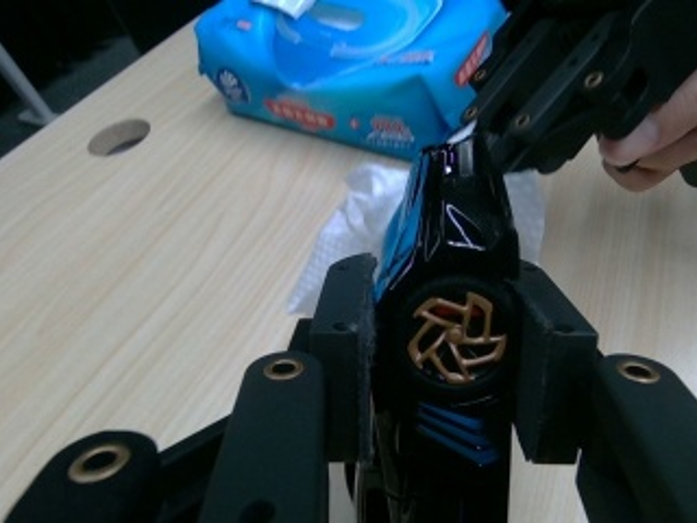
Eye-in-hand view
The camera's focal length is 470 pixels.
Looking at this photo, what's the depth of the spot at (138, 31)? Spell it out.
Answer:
Eighty-five centimetres
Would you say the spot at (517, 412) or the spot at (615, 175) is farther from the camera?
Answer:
The spot at (615, 175)
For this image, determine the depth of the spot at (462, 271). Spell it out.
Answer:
Eight centimetres
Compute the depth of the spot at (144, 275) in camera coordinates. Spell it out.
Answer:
Twenty-eight centimetres
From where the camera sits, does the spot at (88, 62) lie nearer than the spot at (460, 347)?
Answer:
Nope
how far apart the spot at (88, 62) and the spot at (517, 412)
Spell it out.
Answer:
Two hundred sixty-three centimetres
